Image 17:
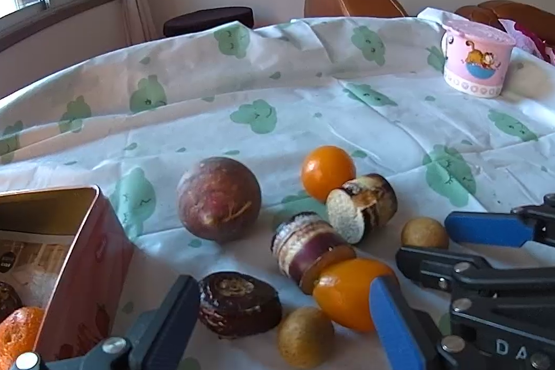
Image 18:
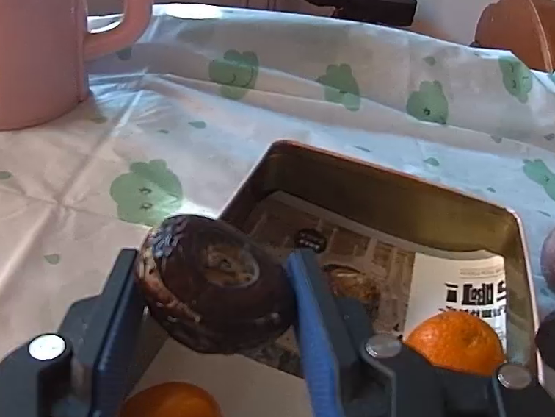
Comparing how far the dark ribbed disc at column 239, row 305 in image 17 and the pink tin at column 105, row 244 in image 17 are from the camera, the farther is the pink tin.
